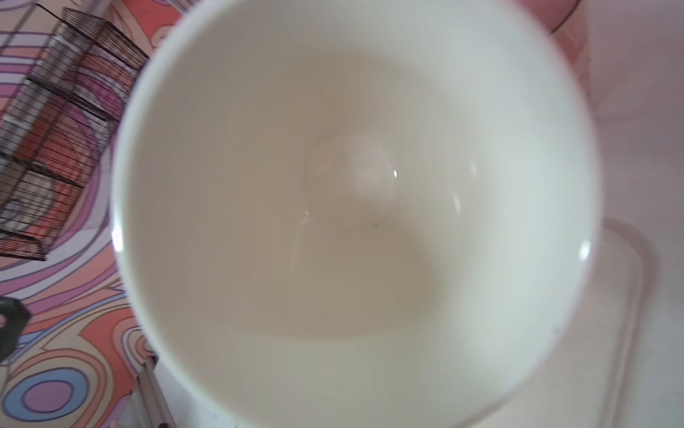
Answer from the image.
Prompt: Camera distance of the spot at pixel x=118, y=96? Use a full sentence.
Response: The depth of the spot at pixel x=118, y=96 is 559 mm.

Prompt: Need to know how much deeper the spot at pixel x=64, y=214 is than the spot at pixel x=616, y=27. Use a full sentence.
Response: The difference in camera distance, the spot at pixel x=64, y=214 minus the spot at pixel x=616, y=27, is 273 mm.

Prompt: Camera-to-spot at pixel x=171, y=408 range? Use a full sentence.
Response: The spot at pixel x=171, y=408 is at a depth of 523 mm.

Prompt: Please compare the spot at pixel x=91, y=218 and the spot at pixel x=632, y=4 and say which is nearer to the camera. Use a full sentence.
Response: Looking at the spot at pixel x=91, y=218 and the spot at pixel x=632, y=4, what sits nearer the lens is the spot at pixel x=632, y=4.

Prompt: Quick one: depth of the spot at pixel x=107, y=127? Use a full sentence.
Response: The spot at pixel x=107, y=127 is at a depth of 557 mm.

